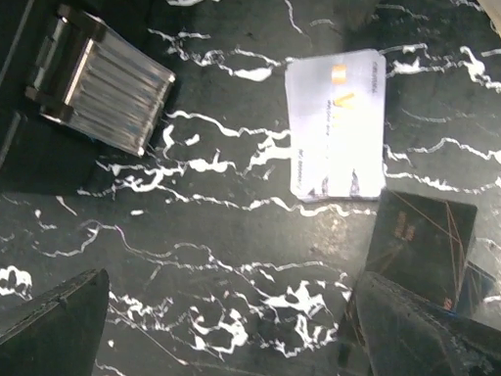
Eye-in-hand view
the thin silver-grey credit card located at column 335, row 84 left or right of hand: right
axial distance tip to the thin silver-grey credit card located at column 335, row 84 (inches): 6.1
